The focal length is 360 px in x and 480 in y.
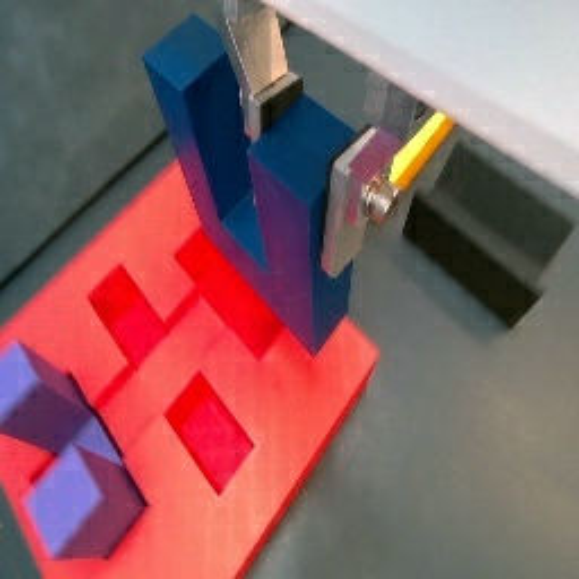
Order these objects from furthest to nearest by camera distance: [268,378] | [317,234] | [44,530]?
[268,378] > [44,530] > [317,234]

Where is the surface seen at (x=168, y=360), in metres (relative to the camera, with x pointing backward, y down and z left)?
(-0.277, 0.040, 0.089)

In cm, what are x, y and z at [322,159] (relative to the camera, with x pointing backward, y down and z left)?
(-12.7, -3.6, -1.4)

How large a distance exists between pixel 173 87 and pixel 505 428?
30.7 centimetres

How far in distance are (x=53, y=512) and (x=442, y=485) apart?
10.33 inches

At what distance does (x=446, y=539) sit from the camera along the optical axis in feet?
0.858

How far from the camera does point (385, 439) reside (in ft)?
0.952

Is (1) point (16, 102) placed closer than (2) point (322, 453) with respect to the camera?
No

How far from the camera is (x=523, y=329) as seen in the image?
1.048 feet

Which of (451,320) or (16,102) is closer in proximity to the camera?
(451,320)

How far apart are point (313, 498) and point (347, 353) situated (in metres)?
0.092

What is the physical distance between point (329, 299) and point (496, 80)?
122 mm

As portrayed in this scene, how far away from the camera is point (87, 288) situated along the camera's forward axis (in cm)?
29.2

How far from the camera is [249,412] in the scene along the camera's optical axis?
25.0 cm

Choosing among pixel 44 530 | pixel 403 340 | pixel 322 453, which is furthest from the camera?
pixel 403 340

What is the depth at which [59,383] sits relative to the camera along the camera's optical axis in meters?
0.239

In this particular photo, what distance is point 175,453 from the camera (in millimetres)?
242

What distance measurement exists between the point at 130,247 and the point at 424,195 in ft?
0.861

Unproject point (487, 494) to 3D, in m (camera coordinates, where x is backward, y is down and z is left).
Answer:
(-0.272, 0.118, -0.159)

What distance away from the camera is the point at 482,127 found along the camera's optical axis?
62 millimetres

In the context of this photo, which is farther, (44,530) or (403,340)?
(403,340)

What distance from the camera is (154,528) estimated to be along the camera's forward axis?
22.5cm

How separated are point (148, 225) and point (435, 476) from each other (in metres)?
0.287
